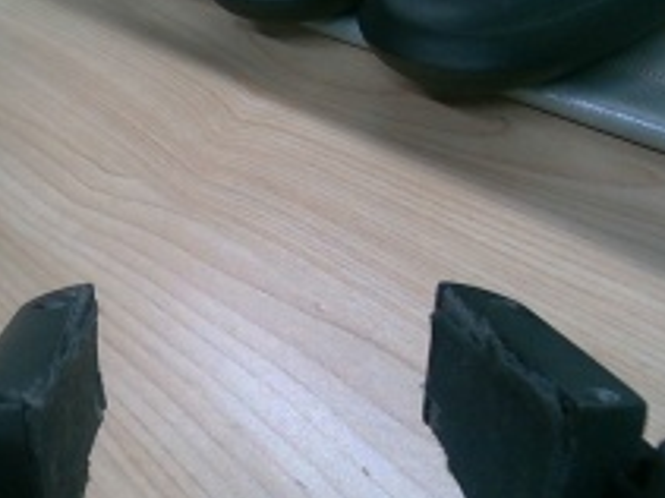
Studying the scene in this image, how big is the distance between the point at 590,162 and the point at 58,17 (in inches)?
10.79

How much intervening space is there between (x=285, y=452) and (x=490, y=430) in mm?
110

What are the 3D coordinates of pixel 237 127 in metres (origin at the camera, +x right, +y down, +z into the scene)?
(-0.039, -0.049, 0.277)

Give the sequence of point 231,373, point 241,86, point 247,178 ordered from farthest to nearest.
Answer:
point 241,86, point 247,178, point 231,373

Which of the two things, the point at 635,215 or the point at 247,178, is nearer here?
the point at 635,215

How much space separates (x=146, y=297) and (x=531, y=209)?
0.128 meters

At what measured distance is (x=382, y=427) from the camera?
0.620 feet

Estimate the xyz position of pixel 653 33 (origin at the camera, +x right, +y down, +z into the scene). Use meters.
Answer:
(0.109, -0.074, 0.266)

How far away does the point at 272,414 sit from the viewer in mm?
195

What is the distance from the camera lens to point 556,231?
0.224 m

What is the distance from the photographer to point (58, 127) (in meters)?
0.296

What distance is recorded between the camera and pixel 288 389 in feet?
0.655

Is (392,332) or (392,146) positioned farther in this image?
(392,146)

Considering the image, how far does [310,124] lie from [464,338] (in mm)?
189

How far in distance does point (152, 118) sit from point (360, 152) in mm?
94

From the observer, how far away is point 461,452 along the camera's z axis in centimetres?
9.5

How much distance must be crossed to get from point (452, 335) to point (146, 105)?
0.234m

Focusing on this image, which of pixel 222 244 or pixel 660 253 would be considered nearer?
pixel 660 253

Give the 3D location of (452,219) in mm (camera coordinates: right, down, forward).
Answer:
(37, -9, 232)

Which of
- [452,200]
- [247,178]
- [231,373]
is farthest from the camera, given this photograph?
[247,178]

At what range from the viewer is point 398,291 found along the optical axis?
0.217 meters

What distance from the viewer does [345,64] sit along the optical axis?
0.955ft

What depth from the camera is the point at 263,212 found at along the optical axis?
0.804 feet
